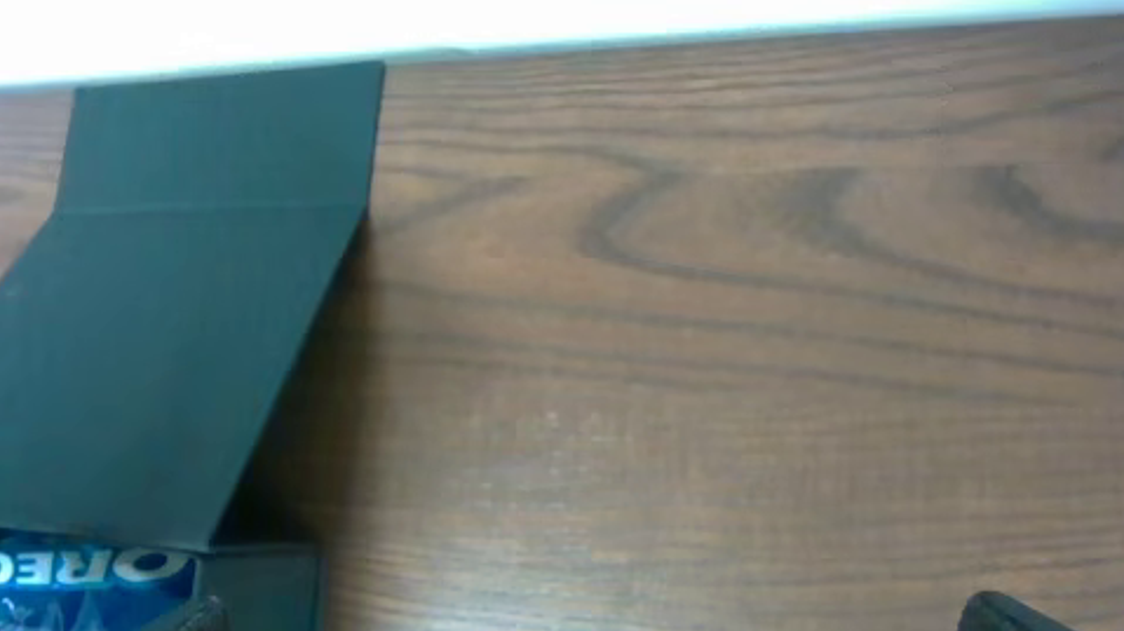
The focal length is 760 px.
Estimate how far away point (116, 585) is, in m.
0.308
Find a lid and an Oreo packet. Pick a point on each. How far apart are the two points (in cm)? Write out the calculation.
Lid: at (78, 423), depth ≈ 33.0 cm
Oreo packet: at (78, 592), depth ≈ 30.8 cm
Difference in the image plane ≈ 6.9 cm
Depth difference = 33.0 − 30.8 = 2.2 cm
Total distance = √(difference in the image plane² + depth difference²) = √(6.9² + 2.2²) = 7.2 cm
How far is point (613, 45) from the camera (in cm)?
36.1
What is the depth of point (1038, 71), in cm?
31.1
